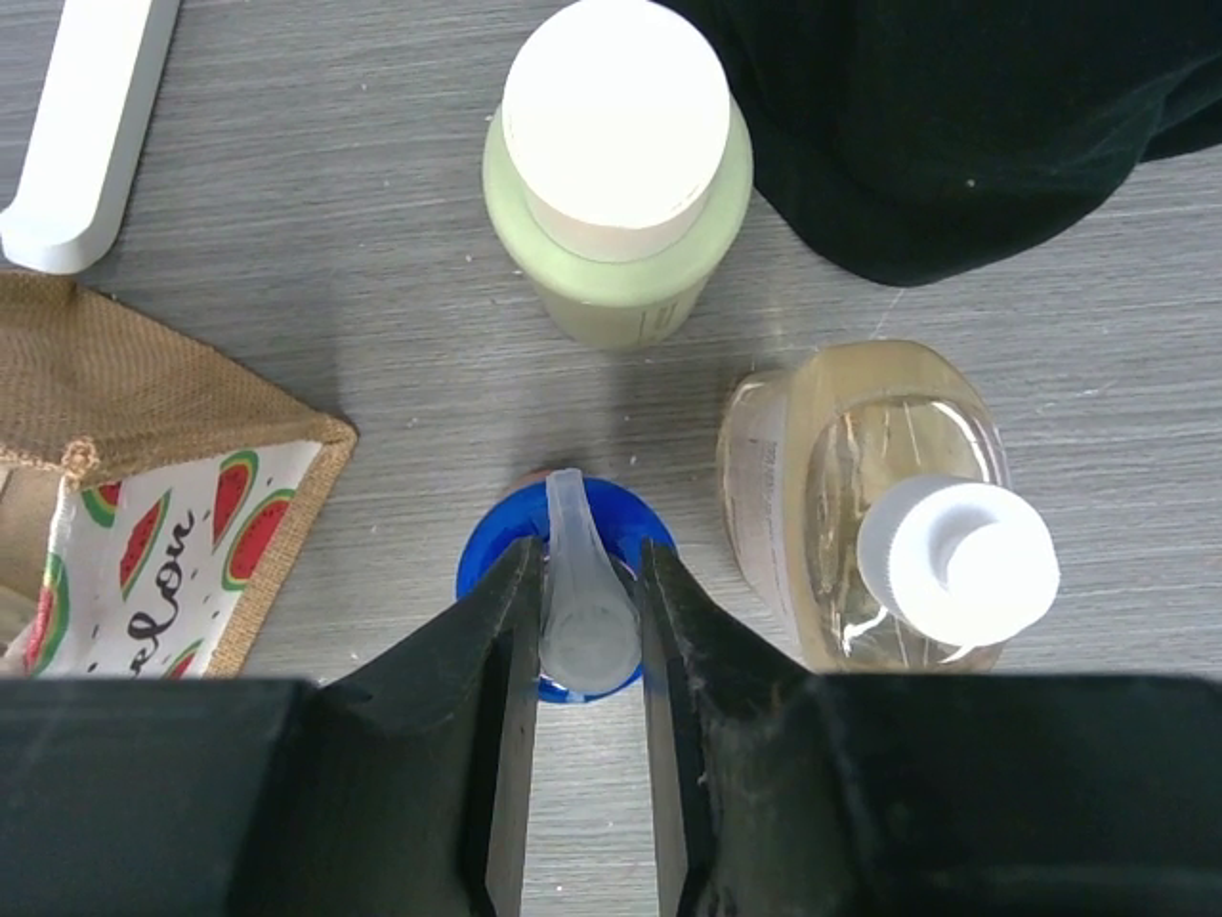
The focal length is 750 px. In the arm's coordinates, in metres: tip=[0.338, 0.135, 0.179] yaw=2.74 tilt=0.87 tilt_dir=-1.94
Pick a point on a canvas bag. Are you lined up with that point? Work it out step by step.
Canvas bag: at (167, 478)
Where the gripper would land if lowered vertically: (589, 556)
Gap right in the picture ~ -0.118 m
Gap up in the picture ~ 0.014 m
Picture right, in the arm's axes = (cos(yaw), sin(yaw)) = (cos(2.74), sin(2.74)) = (-0.920, 0.391)
Picture up, in the arm's axes = (-sin(yaw), cos(yaw)) = (-0.391, -0.920)
Move = gap right * picture right + gap up * picture up = -0.118 * (-0.920, 0.391) + 0.014 * (-0.391, -0.920) = (0.103, -0.059) m
Target = tip + move = (0.338, 0.135) + (0.103, -0.059) = (0.441, 0.076) m
Length of the move = sqrt(0.103**2 + (-0.059)**2) = 0.119 m
Lined up (within 0.02 m)? 0.119 >= 0.02, so no
